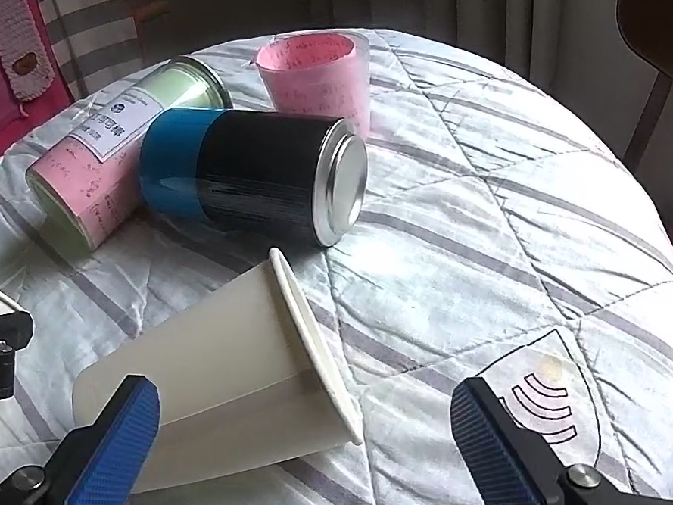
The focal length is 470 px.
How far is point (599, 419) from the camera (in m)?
0.15
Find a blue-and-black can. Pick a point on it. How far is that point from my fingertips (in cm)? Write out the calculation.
Where the fingertips would meet: pixel (306, 392), depth: about 12.9 cm
Blue-and-black can: pixel (233, 169), depth: about 22.2 cm
Ahead = object depth - fingertip depth = 22.2 - 12.9 = 9.3 cm
Right of the fingertips: about -3.4 cm
Down from the fingertips: about -8.2 cm
Distance = sqrt(ahead^2 + right^2 + down^2) = sqrt(9.3^2 + (-3.4)^2 + (-8.2)^2) = 12.9 cm
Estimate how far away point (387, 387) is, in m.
0.18
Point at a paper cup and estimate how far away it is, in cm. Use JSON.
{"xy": [245, 375], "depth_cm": 13.1}
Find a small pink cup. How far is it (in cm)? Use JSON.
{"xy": [317, 74], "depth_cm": 24.7}
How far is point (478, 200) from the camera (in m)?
0.25
